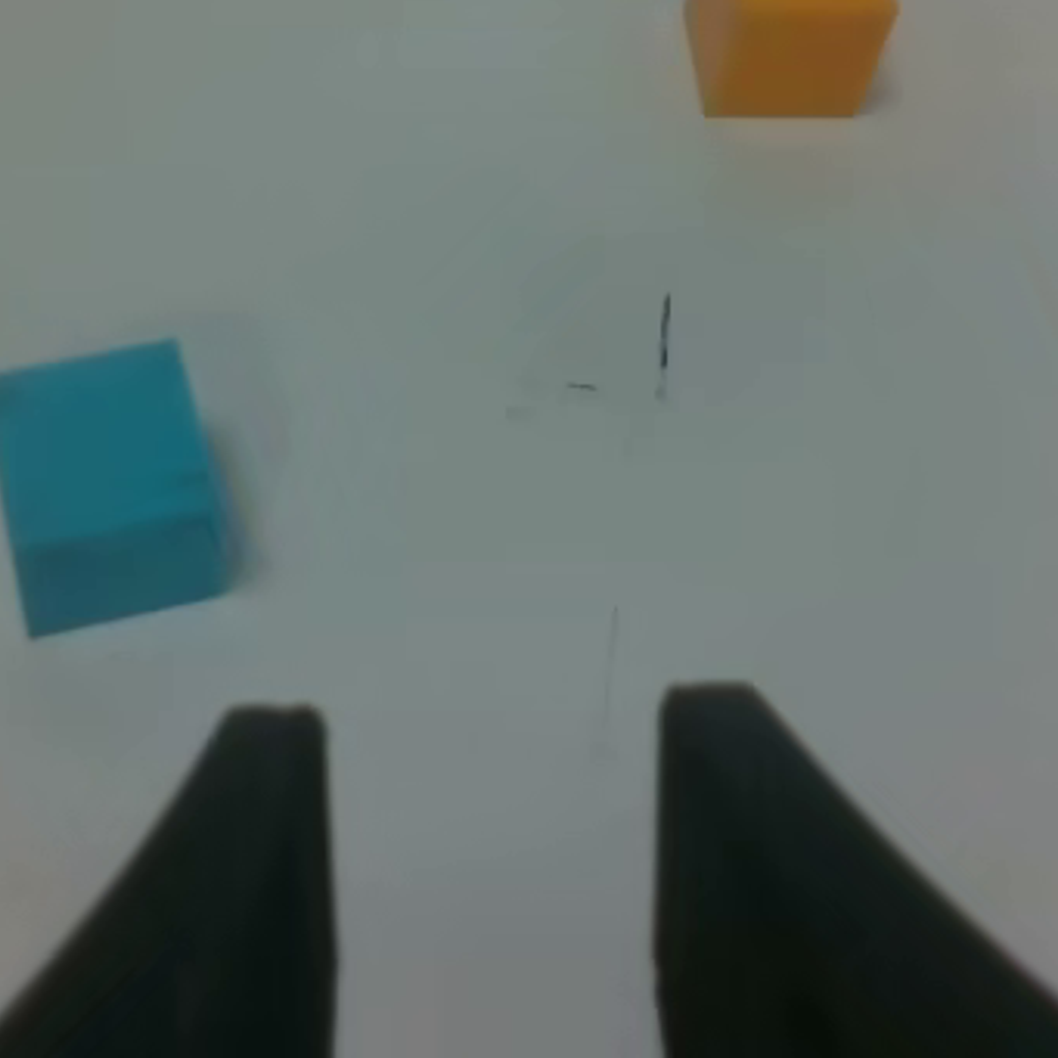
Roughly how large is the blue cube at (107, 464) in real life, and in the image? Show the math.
True span ≈ 5.3 cm
Endpoints: (87, 358), (137, 614)
Apparent span = √((137 − 87)² + (614 − 358)²) = 261 px
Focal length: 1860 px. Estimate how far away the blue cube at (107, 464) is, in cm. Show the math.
Distance = focal length × true span / apparent span = 1860 × 5.3 / 261 = 37.8 cm
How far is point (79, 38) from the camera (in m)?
0.487
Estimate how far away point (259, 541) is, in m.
0.399
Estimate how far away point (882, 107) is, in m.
0.489
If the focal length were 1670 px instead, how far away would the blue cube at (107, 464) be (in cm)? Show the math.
Distance = focal length × true span / apparent span = 1670 × 5.3 / 261 = 33.9 cm
